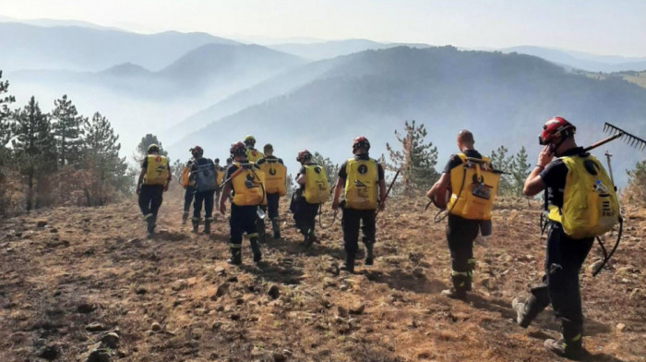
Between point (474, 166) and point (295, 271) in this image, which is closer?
point (474, 166)

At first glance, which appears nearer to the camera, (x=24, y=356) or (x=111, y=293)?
(x=24, y=356)

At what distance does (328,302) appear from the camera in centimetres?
564

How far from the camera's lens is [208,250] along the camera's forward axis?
9.45 metres

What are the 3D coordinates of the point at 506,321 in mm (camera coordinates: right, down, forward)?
(2140, 1644, 5078)

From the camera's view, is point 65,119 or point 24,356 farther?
point 65,119

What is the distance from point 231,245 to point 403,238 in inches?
157

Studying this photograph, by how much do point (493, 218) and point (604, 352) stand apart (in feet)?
24.8

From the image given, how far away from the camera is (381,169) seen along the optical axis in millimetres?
7496

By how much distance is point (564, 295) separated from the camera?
4.23 m

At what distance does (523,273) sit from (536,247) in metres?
1.94

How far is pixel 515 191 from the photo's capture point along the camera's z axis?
41594 mm

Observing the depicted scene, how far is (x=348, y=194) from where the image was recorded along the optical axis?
7.18 metres

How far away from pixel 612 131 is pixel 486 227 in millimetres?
1917

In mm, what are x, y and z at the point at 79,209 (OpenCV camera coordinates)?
(-10042, 1162, 17953)

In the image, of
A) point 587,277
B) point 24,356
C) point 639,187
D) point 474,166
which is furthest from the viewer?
point 639,187

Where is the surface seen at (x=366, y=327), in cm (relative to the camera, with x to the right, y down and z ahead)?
(49, 164, 489)

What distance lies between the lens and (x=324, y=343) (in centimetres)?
451

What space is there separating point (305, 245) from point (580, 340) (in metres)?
6.19

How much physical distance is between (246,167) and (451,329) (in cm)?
470

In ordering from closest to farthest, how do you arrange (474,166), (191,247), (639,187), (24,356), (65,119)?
1. (24,356)
2. (474,166)
3. (191,247)
4. (639,187)
5. (65,119)

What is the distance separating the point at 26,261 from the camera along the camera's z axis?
8234mm

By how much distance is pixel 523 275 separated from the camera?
698 centimetres
